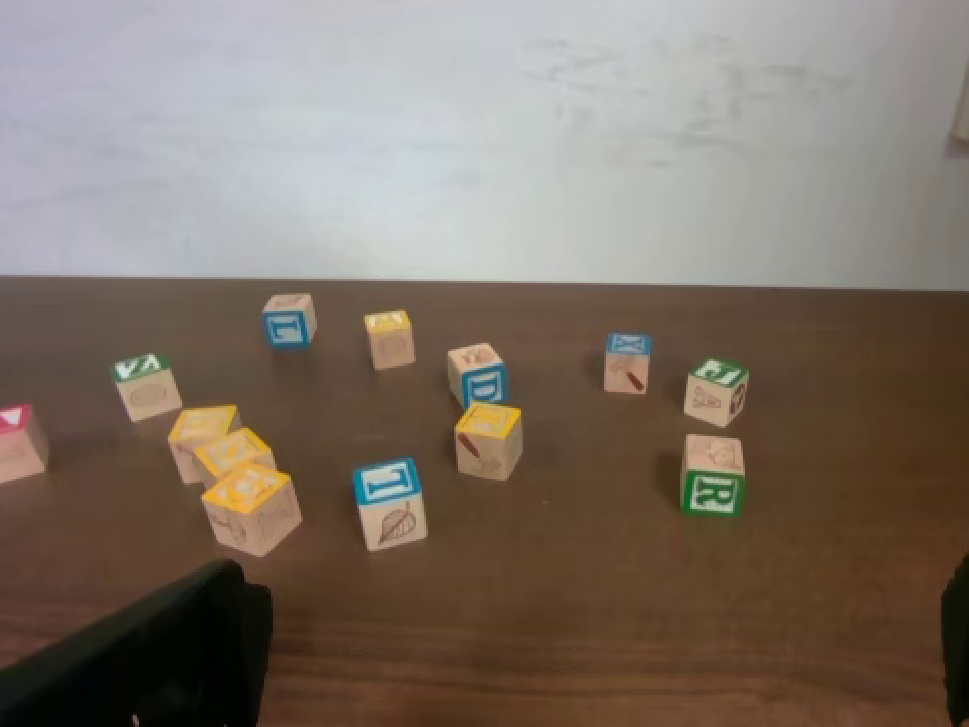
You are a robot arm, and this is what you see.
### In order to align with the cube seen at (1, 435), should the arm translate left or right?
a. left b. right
a.

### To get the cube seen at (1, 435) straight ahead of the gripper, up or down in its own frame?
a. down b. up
a.

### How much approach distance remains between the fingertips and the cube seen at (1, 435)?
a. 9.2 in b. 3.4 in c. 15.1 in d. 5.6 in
a.

